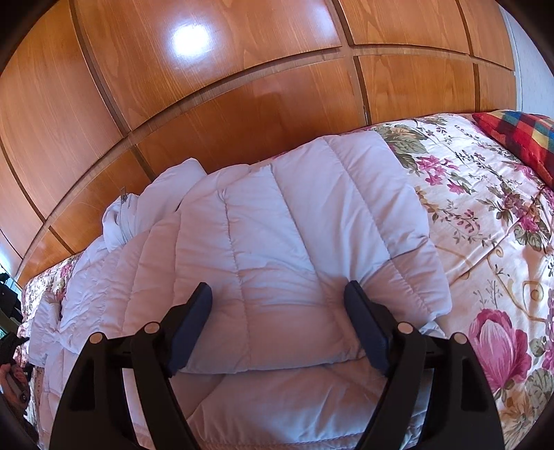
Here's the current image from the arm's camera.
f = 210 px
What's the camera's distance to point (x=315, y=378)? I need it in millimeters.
84
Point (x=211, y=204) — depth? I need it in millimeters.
176
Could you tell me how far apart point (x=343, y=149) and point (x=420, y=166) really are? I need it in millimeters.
121
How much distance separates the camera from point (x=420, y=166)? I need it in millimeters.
195
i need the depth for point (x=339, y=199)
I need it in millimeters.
133
